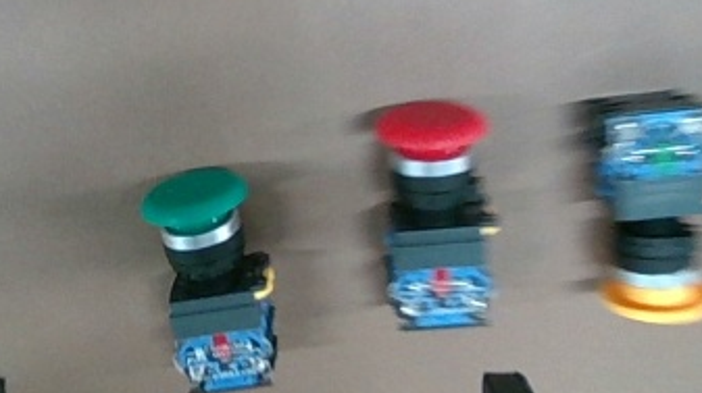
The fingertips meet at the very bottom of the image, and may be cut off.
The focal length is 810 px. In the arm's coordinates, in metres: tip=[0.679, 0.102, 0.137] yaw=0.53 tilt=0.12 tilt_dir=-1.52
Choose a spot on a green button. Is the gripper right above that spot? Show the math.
Green button: at (194, 202)
Where the gripper would land: (285, 173)
Error right in the image ≈ -0.029 m
Error up in the image ≈ -0.003 m
Image right, in the arm's axes = (cos(yaw), sin(yaw)) = (cos(0.53), sin(0.53)) = (0.863, 0.506)
Image up, in the arm's axes = (-sin(yaw), cos(yaw)) = (-0.506, 0.863)
Move = error right × image right + error up × image up = -0.029 × (0.863, 0.506) + (-0.003) × (-0.506, 0.863) = (-0.024, -0.017) m
Goal = tip + move = (0.679, 0.102) + (-0.024, -0.017) = (0.655, 0.085) m
Distance to move = √((-0.024)² + (-0.017)²) = 0.029 m
Lined up (within 0.02 m)? 0.029 ≥ 0.02, so no
